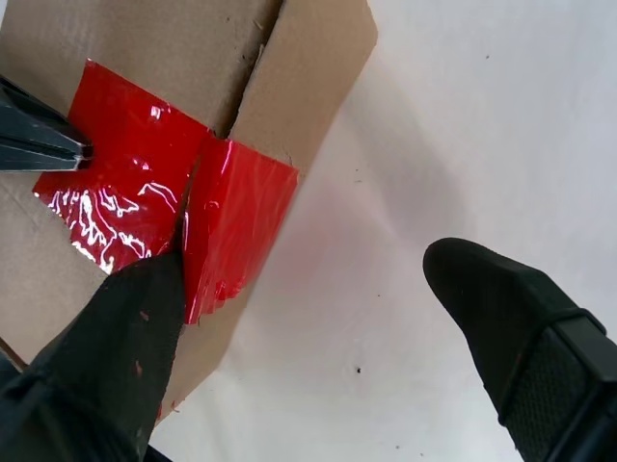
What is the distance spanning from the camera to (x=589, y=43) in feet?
0.351

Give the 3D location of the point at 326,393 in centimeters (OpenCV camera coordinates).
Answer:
(0.9, 6.2, 14.5)

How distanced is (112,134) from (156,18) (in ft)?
0.105

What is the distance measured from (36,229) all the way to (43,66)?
0.051m

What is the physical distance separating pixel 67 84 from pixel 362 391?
0.459ft

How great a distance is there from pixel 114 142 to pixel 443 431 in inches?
5.37

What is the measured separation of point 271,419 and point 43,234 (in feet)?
0.359

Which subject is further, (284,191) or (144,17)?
(284,191)

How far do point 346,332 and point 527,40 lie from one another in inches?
4.39

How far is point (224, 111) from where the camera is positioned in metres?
0.089

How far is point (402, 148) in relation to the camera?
0.426 feet

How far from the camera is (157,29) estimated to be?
0.096 m

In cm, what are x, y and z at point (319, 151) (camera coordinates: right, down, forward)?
(0.7, -3.0, 14.2)

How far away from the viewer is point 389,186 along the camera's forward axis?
13.2 centimetres

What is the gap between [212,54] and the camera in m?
0.088

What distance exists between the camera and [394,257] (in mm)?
132

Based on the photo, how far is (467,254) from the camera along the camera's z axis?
9.0 centimetres

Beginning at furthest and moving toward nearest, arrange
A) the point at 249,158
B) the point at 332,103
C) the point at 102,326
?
1. the point at 332,103
2. the point at 249,158
3. the point at 102,326

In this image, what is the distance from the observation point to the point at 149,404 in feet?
0.236

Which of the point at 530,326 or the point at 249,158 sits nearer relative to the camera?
the point at 530,326

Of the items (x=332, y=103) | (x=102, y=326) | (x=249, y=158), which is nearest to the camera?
(x=102, y=326)

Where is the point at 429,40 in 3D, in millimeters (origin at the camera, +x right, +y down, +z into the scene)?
(42, -63, 125)

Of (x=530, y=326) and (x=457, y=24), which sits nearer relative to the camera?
(x=530, y=326)
